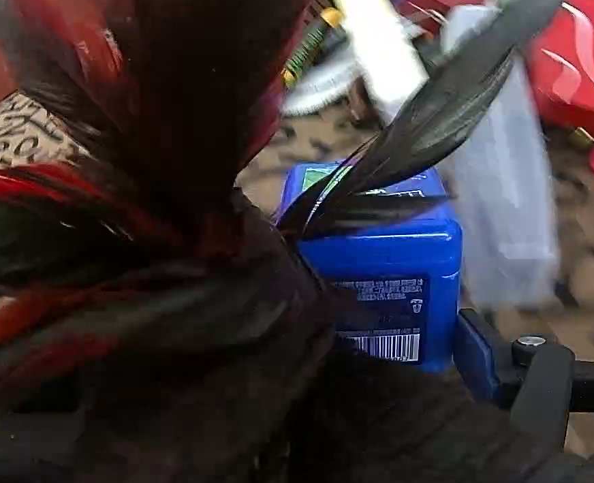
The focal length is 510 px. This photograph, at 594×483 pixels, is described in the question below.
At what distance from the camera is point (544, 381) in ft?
0.24

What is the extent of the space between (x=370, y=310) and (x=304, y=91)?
22.5cm

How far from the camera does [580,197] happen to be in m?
0.20

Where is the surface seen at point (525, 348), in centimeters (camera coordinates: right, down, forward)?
(4.2, 2.1, 8.7)

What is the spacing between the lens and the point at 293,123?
29.3 centimetres

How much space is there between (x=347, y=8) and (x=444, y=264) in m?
0.19

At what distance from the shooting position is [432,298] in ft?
0.33

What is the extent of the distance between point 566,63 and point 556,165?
0.05 meters

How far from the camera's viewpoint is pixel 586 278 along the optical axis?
17.3 cm

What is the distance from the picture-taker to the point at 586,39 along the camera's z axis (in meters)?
0.19

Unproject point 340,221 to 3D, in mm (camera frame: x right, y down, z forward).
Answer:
(8, -4, 95)

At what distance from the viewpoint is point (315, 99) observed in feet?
0.98

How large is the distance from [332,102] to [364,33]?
73 millimetres

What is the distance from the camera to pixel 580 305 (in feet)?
0.55

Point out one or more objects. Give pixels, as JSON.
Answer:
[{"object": "clear tube", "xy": [506, 178]}]
